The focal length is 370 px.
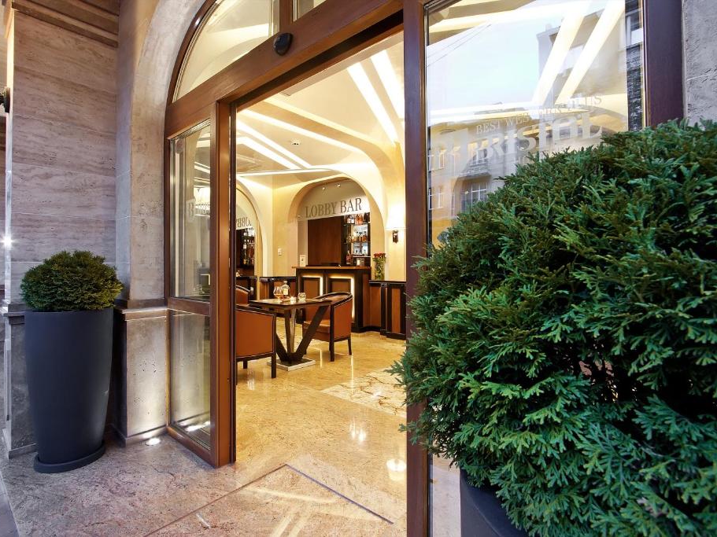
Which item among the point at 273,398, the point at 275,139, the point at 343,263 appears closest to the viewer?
the point at 273,398

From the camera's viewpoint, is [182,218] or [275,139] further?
[275,139]

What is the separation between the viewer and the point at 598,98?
107 centimetres

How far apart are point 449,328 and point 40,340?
9.29 ft

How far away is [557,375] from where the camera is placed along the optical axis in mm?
621

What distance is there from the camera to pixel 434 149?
55.8 inches

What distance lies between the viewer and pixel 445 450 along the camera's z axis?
81 cm

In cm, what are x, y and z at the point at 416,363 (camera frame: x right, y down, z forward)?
(13, 21, 81)

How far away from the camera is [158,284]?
3.17 m

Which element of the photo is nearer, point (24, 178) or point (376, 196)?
point (24, 178)

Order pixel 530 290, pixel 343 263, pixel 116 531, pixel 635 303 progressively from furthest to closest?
pixel 343 263 → pixel 116 531 → pixel 530 290 → pixel 635 303

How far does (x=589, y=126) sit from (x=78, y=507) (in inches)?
121

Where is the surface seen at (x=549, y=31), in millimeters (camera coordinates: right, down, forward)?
(593, -738, 1170)

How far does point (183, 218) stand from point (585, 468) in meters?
3.21

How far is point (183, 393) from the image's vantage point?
3.05 meters

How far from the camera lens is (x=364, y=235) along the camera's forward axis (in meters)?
10.9

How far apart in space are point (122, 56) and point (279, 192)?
784 cm

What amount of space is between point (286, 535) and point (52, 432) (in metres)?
1.79

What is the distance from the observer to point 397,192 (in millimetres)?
7442

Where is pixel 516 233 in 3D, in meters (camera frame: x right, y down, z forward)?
(0.29, -0.07, 0.70)

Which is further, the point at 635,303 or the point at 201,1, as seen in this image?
the point at 201,1

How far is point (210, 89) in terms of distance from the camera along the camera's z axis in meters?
2.64

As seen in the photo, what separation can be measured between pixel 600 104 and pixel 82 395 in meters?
3.25
